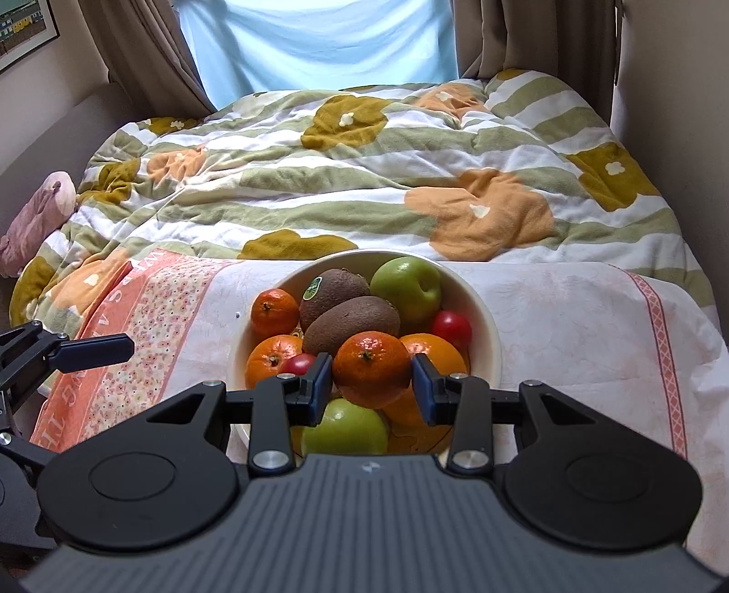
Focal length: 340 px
> Looking from the camera, how much further away is the surface at (463,143) than the dimpled round mandarin at (372,368)?
A) 91.7 centimetres
B) 56.2 centimetres
B) 56.2 centimetres
> Looking from the camera, how much further away is the surface at (345,19) than the surface at (406,319)?
A) 82.1 centimetres
B) 40.4 centimetres
C) 9.8 centimetres
D) 19.9 centimetres
A) 82.1 centimetres
> Looking from the camera, how much further away is the surface at (130,192) than the surface at (266,300)?
A) 283.1 centimetres
B) 61.6 centimetres
C) 132.0 centimetres
D) 28.7 centimetres
B) 61.6 centimetres
> Looking from the camera, how much further away is the surface at (216,174) than the surface at (311,462)?
A) 26.1 centimetres
B) 80.5 centimetres
C) 45.8 centimetres
B) 80.5 centimetres
> Give an estimate of the distance between the dimpled round mandarin at (372,368) and the surface at (130,192).
A) 109.9 centimetres
B) 74.9 centimetres
C) 51.0 centimetres
A) 109.9 centimetres
> Estimate the true distance between the surface at (463,143) and the surface at (266,300).
A) 61.5 centimetres
B) 40.7 centimetres
A) 61.5 centimetres
